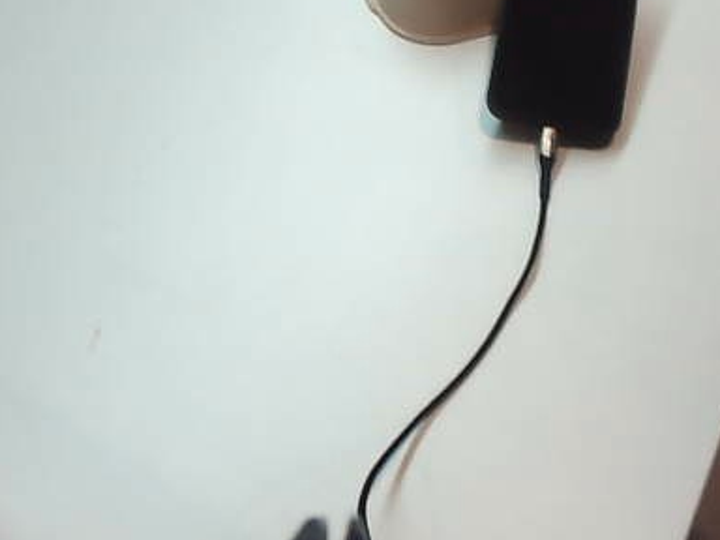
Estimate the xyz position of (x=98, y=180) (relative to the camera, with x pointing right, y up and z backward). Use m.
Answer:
(-0.151, 0.052, -0.504)

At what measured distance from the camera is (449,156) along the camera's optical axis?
1.635 ft

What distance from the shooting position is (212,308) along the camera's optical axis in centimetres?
45.1

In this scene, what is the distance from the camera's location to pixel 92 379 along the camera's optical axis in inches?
17.04

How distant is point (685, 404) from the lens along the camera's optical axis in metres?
0.403

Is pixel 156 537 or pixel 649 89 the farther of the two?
pixel 649 89

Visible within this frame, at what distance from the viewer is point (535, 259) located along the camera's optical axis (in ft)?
1.492

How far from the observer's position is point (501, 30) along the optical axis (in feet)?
1.631

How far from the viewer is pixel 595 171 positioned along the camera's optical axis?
485 mm

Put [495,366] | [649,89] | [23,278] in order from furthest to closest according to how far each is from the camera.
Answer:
[649,89]
[23,278]
[495,366]

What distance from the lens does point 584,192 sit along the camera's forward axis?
0.478 meters

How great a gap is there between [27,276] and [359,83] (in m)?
0.224

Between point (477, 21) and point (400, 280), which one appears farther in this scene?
point (477, 21)

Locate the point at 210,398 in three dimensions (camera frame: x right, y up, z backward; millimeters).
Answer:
(-71, -62, -422)

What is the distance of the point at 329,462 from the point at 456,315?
98 mm

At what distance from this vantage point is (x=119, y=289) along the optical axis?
461 millimetres

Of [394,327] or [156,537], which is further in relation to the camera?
[394,327]

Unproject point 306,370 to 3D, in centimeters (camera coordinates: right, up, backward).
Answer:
(-2.6, -4.9, -42.7)

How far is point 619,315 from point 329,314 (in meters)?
0.150

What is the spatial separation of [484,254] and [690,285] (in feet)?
0.358

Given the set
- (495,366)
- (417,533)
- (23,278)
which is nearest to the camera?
(417,533)

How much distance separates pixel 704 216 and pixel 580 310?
96mm

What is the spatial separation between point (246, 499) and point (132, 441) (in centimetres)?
6.3
